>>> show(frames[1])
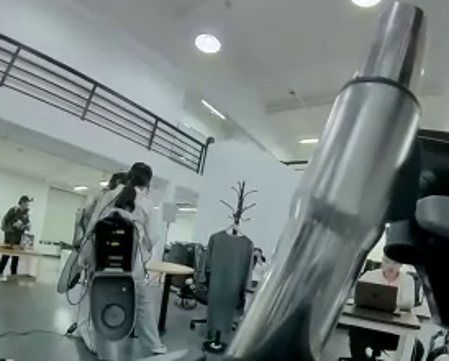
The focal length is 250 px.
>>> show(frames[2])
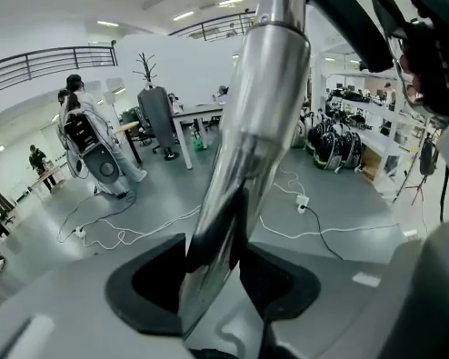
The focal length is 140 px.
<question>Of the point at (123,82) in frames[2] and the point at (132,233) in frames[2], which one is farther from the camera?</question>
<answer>the point at (123,82) in frames[2]</answer>
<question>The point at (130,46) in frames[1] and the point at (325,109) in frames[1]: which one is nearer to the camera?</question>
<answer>the point at (130,46) in frames[1]</answer>
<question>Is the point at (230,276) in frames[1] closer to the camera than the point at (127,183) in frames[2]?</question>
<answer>no</answer>
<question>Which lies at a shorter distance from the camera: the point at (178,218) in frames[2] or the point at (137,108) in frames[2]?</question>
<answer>the point at (178,218) in frames[2]</answer>
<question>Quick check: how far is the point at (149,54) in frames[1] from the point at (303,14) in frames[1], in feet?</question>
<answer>around 11.7 ft</answer>
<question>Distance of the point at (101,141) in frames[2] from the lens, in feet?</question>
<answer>around 3.5 ft</answer>
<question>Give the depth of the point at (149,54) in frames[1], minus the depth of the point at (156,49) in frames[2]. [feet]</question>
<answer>10.1 ft</answer>
